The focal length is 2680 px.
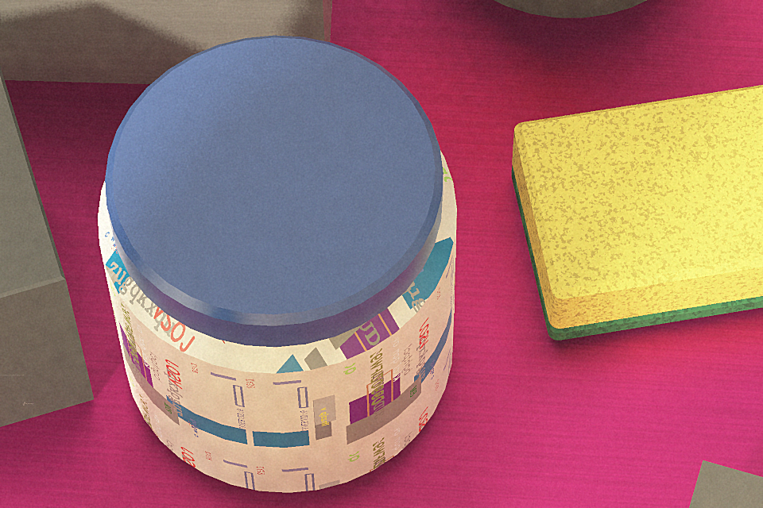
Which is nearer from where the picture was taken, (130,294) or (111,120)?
(130,294)

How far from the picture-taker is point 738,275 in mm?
722

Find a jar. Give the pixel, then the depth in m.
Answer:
(280, 262), 0.641 m

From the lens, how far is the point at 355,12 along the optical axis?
79.2 centimetres

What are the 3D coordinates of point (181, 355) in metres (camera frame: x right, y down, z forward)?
(-0.049, 0.025, 0.654)

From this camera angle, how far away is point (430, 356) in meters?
0.688

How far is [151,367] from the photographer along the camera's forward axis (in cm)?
67.7

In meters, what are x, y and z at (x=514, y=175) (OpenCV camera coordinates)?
(0.038, -0.022, 0.758)

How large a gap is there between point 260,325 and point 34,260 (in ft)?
0.232

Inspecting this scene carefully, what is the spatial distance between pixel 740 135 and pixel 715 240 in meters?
0.034

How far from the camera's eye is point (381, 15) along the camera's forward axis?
2.596 ft

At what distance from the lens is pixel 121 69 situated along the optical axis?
774 mm

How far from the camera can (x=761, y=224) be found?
72.4cm

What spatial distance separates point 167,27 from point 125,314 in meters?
0.119

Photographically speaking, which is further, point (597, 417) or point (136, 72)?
point (136, 72)

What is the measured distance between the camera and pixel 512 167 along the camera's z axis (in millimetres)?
759

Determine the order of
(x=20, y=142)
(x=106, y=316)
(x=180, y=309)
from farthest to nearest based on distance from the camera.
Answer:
(x=106, y=316)
(x=20, y=142)
(x=180, y=309)

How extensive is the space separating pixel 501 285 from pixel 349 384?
0.317ft
